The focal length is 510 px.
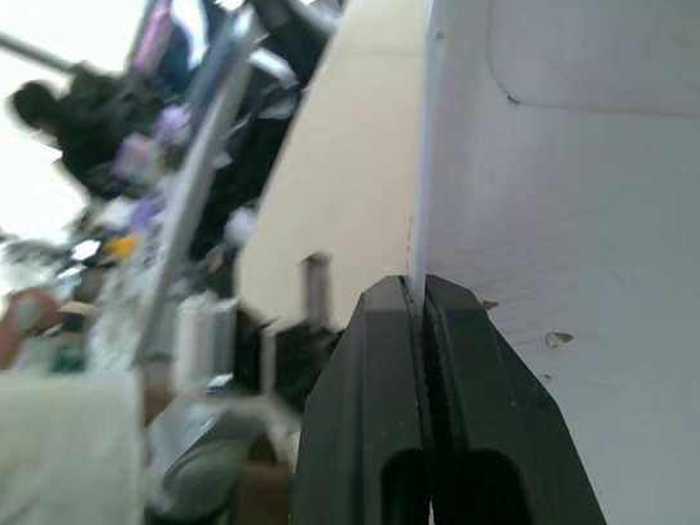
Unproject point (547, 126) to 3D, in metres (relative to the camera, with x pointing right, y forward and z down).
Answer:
(0.044, 0.110, -0.030)

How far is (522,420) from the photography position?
63mm

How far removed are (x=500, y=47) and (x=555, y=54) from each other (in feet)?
0.04

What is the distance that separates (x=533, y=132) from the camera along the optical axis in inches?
4.31

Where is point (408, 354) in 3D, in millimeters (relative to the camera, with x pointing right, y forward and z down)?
(8, 70, 13)

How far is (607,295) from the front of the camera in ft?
0.37

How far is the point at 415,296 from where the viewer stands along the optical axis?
8.6cm

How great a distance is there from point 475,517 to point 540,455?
11 millimetres

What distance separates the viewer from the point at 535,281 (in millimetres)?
109

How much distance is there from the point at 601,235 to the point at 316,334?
0.505 ft

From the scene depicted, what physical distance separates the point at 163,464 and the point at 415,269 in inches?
14.00

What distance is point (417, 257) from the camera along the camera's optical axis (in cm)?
9.3

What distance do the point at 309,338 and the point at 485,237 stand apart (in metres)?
0.15

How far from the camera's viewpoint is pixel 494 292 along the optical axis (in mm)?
106

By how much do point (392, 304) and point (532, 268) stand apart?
0.140 feet

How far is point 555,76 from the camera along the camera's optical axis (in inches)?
4.40

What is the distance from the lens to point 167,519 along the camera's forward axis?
388 millimetres

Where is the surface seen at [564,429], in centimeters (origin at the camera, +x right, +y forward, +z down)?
(2.7, 6.3, 2.1)
